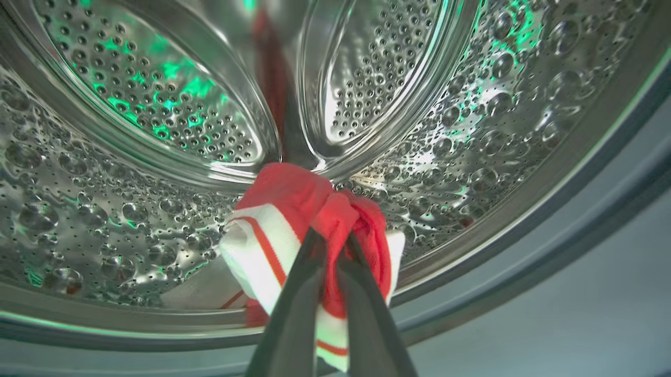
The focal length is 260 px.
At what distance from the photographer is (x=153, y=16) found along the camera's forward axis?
263 mm

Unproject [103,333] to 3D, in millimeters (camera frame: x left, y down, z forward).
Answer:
(125, 80, 132)

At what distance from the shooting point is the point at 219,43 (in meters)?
0.29

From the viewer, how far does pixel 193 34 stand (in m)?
0.28

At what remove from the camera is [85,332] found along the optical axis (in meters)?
0.13

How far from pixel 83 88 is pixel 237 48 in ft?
0.57

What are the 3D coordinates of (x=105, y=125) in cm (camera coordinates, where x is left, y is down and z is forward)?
(26.4, -6.8, 28.4)

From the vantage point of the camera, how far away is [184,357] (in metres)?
0.14

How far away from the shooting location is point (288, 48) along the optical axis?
30.5 centimetres

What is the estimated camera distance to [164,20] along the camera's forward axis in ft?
0.88

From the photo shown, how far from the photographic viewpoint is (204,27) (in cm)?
28.0

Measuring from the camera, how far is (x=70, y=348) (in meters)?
0.12

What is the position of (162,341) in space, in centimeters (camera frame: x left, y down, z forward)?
(9.8, 8.8, 14.2)
